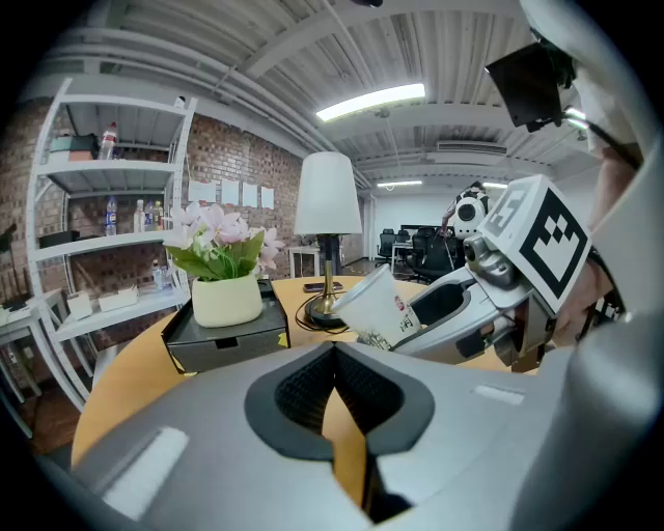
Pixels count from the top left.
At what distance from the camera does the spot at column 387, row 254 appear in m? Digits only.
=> 4.28
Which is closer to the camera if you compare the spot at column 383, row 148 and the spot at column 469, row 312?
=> spot at column 469, row 312
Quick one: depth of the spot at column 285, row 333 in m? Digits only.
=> 0.24
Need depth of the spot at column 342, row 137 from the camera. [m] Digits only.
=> 2.37
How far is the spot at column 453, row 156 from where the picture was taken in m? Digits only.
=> 2.22
